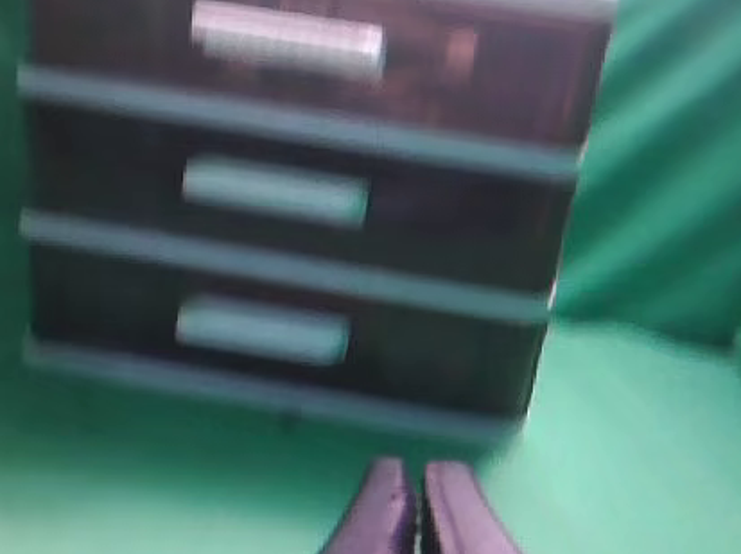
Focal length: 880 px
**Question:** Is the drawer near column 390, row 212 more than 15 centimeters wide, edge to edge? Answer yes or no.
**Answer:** no

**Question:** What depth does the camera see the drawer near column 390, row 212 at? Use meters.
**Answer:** The depth is 0.507 meters.

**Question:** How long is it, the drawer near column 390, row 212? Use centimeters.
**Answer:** Probably 31.1 centimeters.

